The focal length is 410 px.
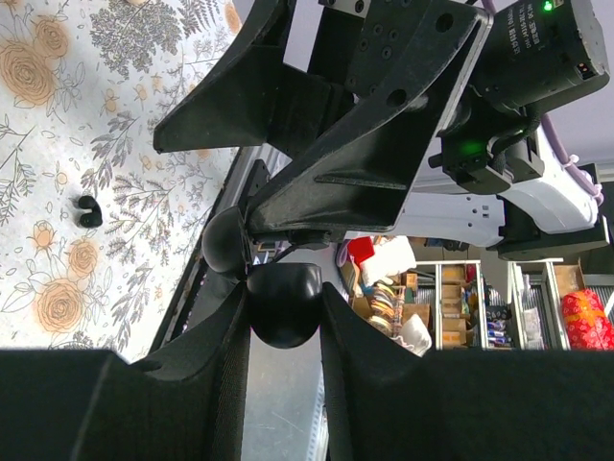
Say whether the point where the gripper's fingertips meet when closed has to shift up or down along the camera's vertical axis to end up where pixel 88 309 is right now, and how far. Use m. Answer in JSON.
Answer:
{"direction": "down", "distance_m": 0.044}

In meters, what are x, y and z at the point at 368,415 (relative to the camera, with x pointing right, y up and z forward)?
(0.008, -0.026, 0.057)

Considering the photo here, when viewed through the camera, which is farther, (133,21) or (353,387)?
(133,21)

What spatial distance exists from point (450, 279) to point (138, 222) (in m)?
4.287

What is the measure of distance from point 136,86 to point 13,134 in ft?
0.469

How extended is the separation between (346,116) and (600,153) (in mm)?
805

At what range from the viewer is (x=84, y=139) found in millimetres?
334

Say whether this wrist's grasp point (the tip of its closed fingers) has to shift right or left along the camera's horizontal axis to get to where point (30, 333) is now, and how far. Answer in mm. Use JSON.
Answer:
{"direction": "left", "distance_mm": 187}

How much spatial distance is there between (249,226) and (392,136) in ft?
0.256

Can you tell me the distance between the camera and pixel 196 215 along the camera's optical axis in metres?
0.476

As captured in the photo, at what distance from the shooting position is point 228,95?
225 mm

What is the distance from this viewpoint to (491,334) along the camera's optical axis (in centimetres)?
386.8

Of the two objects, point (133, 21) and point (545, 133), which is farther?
point (133, 21)

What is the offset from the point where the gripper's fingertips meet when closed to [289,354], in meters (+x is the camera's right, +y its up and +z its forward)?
(-0.024, -0.194, 0.559)

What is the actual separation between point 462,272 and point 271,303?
14.862 feet

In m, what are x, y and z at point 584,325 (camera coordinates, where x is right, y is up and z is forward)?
(2.360, -0.805, 3.546)

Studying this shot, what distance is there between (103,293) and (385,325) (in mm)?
3331

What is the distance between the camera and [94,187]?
1.120 ft

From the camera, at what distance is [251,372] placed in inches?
22.64

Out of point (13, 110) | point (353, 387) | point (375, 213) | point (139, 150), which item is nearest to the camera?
point (353, 387)

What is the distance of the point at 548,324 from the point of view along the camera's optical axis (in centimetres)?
379.8

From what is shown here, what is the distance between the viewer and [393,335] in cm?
343.7

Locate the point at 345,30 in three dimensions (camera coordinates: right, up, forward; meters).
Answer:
(0.021, 0.111, 0.229)

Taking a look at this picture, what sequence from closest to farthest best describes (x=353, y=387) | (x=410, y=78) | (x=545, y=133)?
(x=353, y=387)
(x=410, y=78)
(x=545, y=133)

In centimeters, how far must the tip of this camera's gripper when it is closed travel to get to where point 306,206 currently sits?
4.4

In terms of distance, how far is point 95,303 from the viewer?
33.4 cm

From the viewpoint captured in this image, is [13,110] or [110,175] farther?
[110,175]
